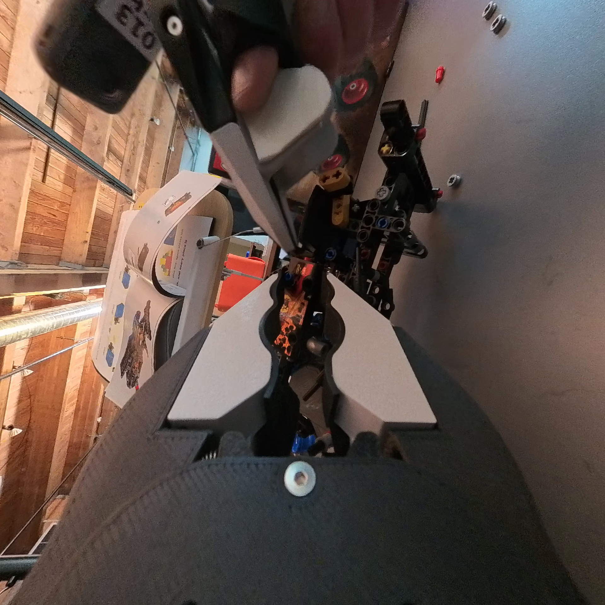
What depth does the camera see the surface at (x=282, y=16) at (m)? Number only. 0.10
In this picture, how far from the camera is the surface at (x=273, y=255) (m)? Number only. 1.71
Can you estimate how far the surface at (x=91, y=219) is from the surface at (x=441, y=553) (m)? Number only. 5.16
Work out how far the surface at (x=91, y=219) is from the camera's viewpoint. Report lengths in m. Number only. 3.85
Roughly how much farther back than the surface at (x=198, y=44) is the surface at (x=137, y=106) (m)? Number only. 4.75
